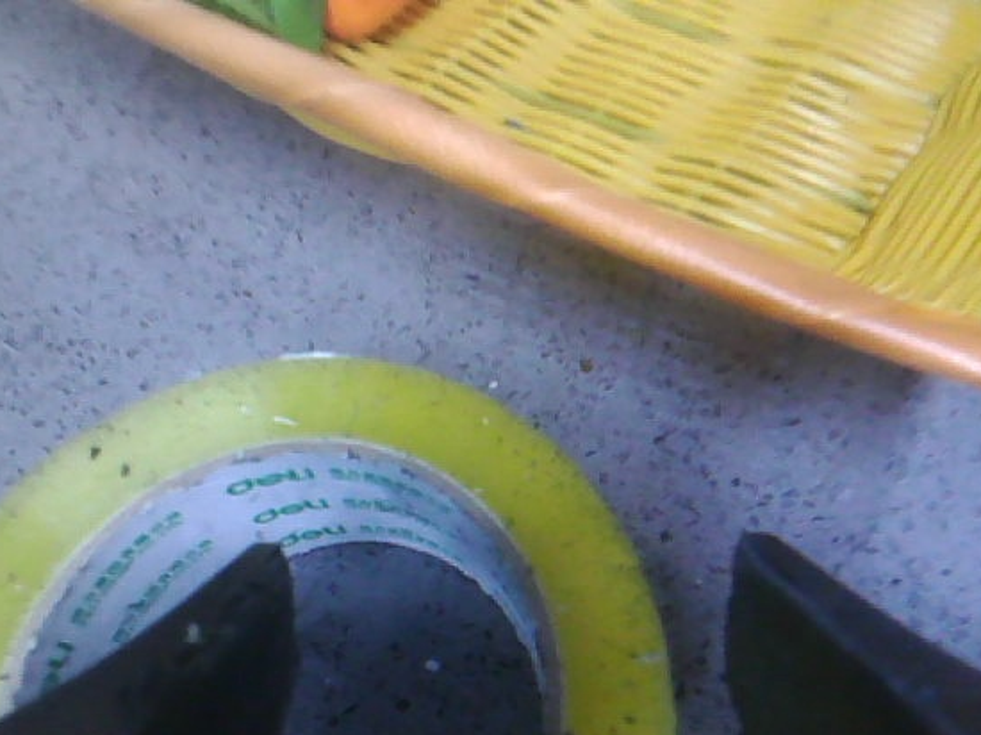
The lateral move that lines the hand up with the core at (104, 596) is 6.0 cm left.
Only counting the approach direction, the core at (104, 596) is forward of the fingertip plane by 1.9 cm.
